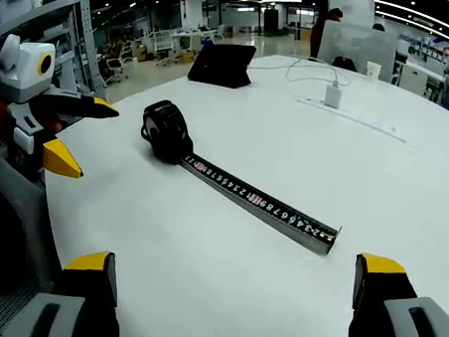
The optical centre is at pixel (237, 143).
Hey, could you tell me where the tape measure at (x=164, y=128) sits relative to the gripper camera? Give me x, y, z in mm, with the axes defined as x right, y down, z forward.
(-102, -33, 287)
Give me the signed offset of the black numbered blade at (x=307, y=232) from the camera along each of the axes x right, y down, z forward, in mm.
(73, 82, 196)
